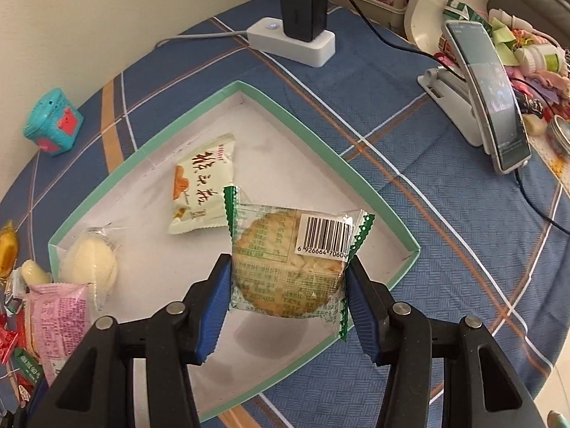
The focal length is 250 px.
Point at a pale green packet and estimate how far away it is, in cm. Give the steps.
Position in the image: (291, 256)
Endpoints: (272, 315), (297, 209)
Apparent span = sqrt((297 - 272)^2 + (315 - 209)^2) = 109 px
Actual span ≈ 4.9 cm
Distance = focal length * actual span / apparent span = 250 * 4.9 / 109 = 11.2 cm
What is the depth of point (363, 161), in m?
0.22
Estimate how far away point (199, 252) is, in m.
0.20
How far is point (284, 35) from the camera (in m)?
0.28
